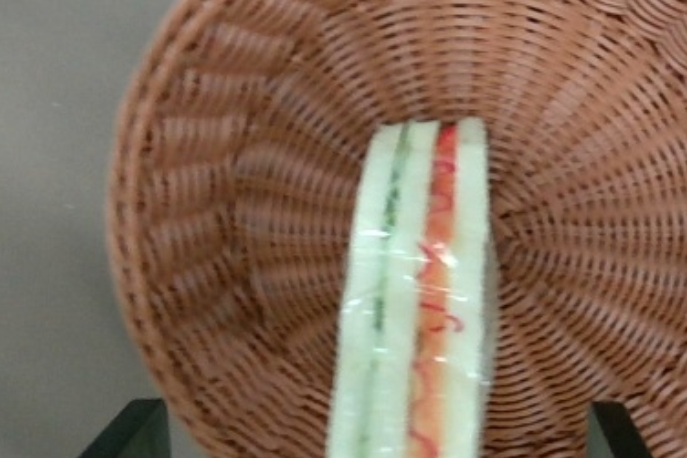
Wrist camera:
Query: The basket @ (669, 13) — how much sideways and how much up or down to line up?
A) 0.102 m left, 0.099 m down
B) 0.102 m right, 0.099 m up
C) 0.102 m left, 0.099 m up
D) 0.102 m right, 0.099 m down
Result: B) 0.102 m right, 0.099 m up
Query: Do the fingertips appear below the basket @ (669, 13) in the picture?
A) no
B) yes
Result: B) yes
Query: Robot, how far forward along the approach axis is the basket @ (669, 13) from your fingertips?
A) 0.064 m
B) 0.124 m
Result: B) 0.124 m
